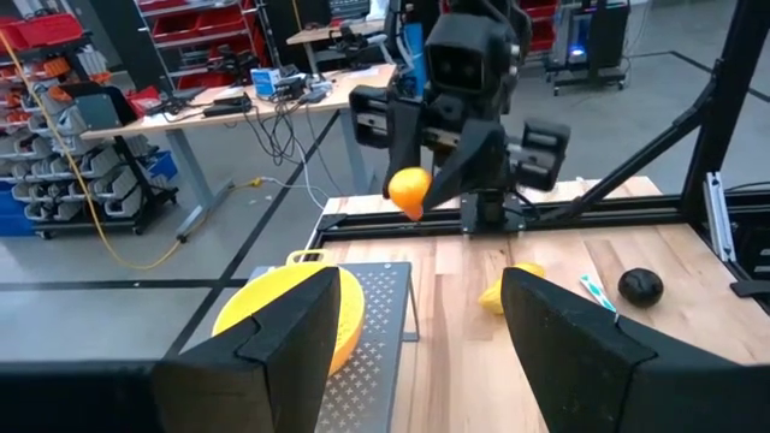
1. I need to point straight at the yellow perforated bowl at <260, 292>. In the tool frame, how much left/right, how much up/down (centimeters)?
The gripper should go 15.5 centimeters to the left and 17.0 centimeters down.
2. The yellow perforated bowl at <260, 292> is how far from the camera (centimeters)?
Estimated at 43.6 centimeters.
